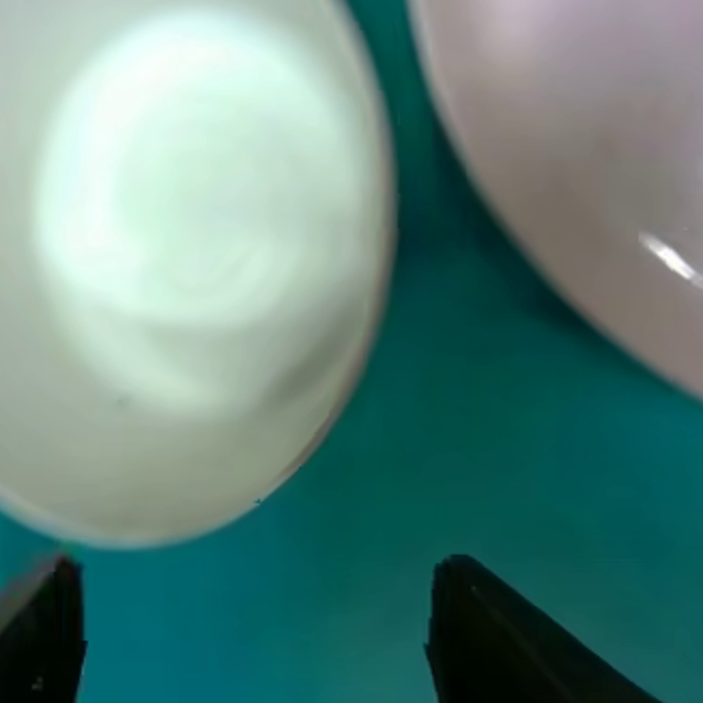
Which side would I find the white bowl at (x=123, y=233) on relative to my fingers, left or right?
Looks like left.
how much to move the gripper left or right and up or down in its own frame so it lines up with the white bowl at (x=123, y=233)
Move the gripper 0.033 m to the left and 0.022 m up.
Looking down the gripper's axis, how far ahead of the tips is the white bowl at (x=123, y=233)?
I'd say 0.097 m.
